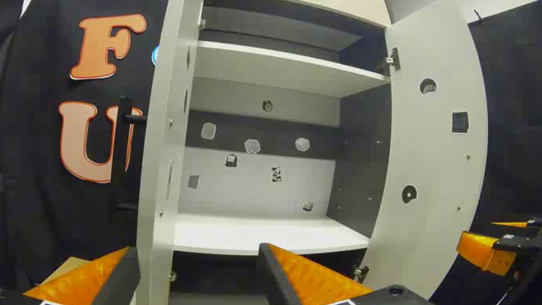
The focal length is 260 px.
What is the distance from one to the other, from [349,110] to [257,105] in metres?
0.284

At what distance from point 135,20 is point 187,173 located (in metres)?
0.712

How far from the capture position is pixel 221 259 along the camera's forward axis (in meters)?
0.695

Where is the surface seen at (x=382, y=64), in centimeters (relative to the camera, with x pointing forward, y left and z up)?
(59.7, -31.3, 24.8)

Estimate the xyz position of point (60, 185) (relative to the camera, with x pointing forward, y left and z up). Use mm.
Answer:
(671, 736, -159)

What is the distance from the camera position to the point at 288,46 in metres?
0.770

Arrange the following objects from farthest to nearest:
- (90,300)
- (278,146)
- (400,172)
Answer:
(278,146) → (400,172) → (90,300)

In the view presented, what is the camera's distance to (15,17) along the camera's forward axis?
1.615ft

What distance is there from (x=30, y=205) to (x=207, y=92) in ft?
2.721

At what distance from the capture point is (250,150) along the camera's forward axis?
704 millimetres

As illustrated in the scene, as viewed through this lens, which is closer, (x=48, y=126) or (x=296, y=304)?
(x=296, y=304)

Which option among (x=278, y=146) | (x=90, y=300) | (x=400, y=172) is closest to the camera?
(x=90, y=300)

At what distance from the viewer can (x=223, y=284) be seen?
60.7 centimetres

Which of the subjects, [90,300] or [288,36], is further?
[288,36]

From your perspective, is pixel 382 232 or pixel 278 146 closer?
pixel 382 232

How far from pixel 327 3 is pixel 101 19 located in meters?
0.837

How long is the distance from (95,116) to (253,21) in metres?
0.645

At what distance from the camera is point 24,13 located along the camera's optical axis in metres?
0.530

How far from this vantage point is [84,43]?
678mm

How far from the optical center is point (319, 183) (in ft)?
2.552

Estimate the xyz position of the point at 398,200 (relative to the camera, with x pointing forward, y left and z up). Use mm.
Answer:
(511, -292, -123)

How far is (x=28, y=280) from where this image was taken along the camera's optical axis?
0.517m

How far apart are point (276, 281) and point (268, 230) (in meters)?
0.516
